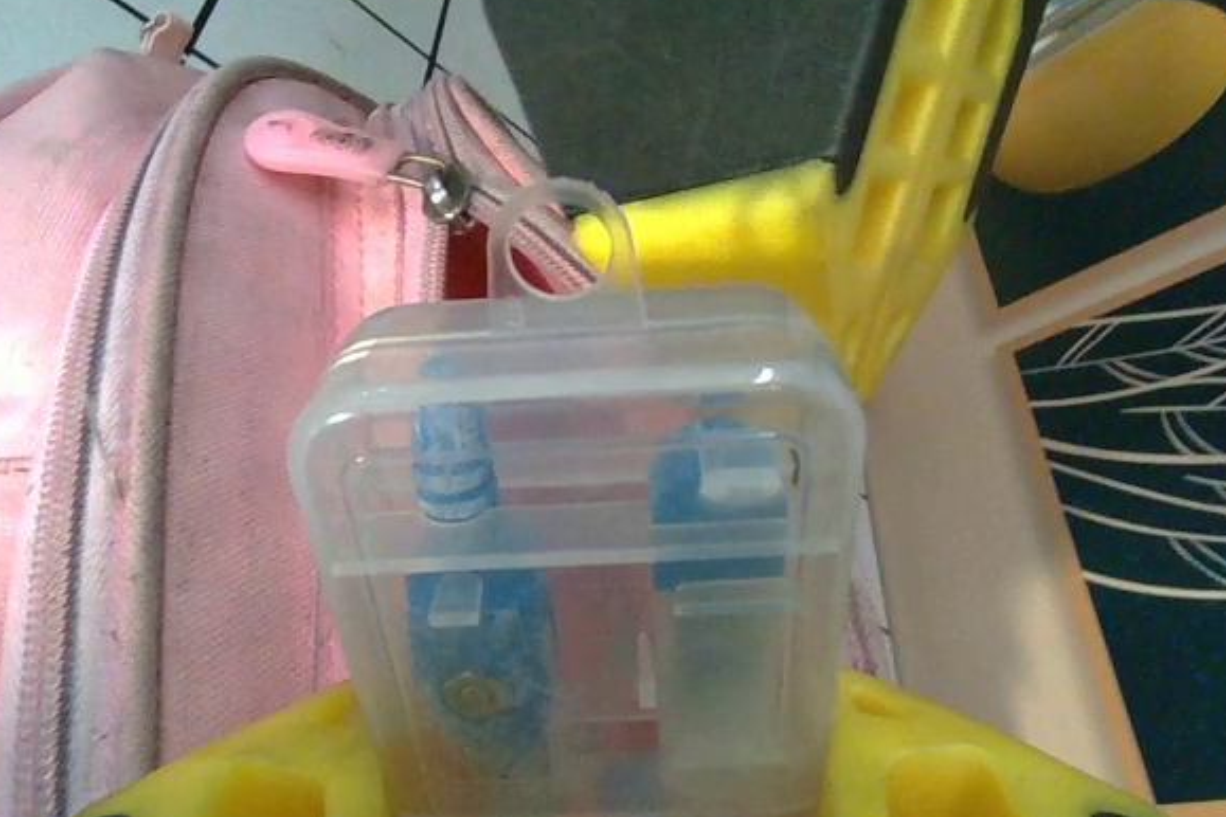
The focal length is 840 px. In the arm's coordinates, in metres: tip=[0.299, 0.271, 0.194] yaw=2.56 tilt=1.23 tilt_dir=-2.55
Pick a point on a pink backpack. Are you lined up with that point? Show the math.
Pink backpack: pixel (130, 297)
Going straight down, the gripper lands at: (348, 784)
Error right in the picture ≈ -0.050 m
Error up in the picture ≈ 0.062 m
Picture right, in the arm's axes = (cos(yaw), sin(yaw)) = (cos(2.56), sin(2.56)) = (-0.836, 0.549)
Picture up, in the arm's axes = (-sin(yaw), cos(yaw)) = (-0.549, -0.836)
Move = error right * picture right + error up * picture up = -0.050 * (-0.836, 0.549) + 0.062 * (-0.549, -0.836) = (0.008, -0.079) m
New position = tip + move = (0.299, 0.271) + (0.008, -0.079) = (0.307, 0.192) m
Distance to move = sqrt(0.008^2 + (-0.079)^2) = 0.079 m
Lined up (within 0.02 m)? 0.079 >= 0.02, so no
